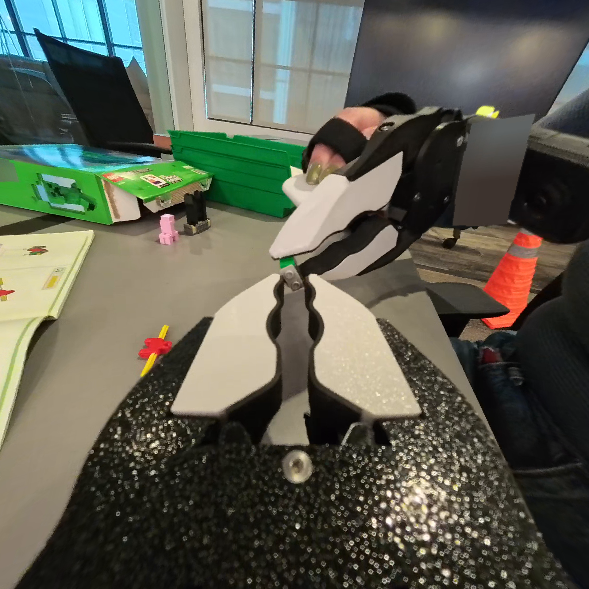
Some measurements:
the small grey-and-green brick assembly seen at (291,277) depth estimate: 0.14 m
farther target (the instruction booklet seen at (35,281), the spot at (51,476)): the instruction booklet seen at (35,281)
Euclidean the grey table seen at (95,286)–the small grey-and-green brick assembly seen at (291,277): 0.25 m
